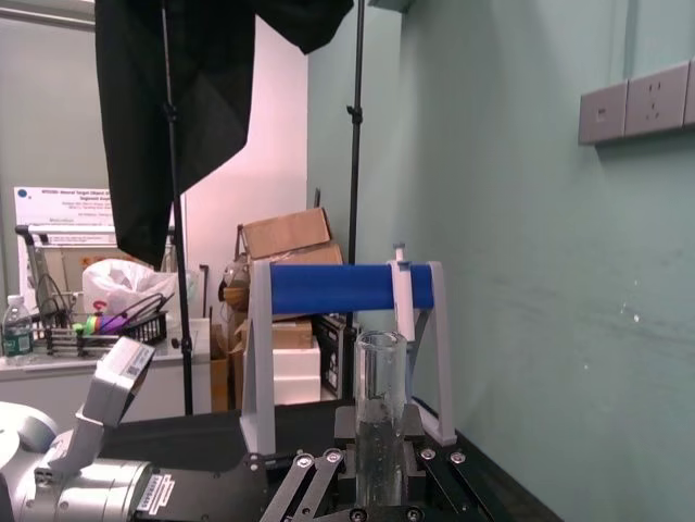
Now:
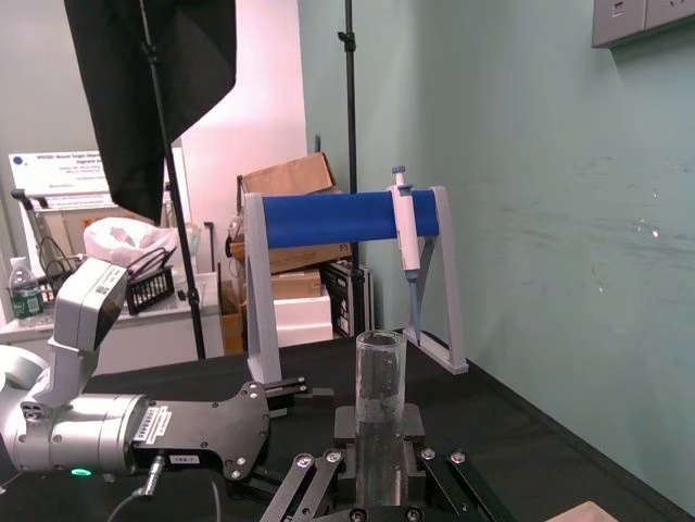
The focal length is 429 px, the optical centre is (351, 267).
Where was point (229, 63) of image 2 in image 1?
[243, 126]
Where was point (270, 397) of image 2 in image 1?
[270, 469]
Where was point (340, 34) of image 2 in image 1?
[349, 108]
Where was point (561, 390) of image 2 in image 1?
[547, 464]
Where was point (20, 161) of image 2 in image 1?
[24, 194]
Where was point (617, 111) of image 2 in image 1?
[601, 202]
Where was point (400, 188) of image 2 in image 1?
[399, 263]
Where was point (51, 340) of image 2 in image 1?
[78, 413]
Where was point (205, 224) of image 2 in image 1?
[201, 267]
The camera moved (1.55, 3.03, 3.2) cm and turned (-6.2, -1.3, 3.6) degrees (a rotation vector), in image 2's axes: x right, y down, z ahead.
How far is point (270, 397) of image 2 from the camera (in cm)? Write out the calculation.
In image 1: (270, 469)
Lens distortion: small
Without the rotation = (270, 469) rotated by (6.2, 1.3, -3.6) degrees = (294, 418)
Disparity in x = 294 - 270 = 24 px
Pixels from centre = 294 - 351 = -57 px
Depth = (focal length * move right - pixels from centre * move ahead) / disparity = (429 * 1.55 - (-57) * 3.2) / 24 = (664.95 - (-182.4)) / 24 = 847.35 / 24 = 35.3 cm
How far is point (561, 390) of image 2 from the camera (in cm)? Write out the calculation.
In image 1: (547, 464)
Lens distortion: small
Without the rotation = (547, 464) rotated by (6.2, 1.3, -3.6) degrees = (561, 400)
Disparity in y = 400 - 390 = 10 px
Pixels from centre = 400 - 267 = 133 px
Depth = (focal length * move down - pixels from centre * move ahead) / disparity = (429 * 3.03 - 133 * 3.2) / 10 = (1299.87 - 425.6) / 10 = 874.27 / 10 = 87.4 cm
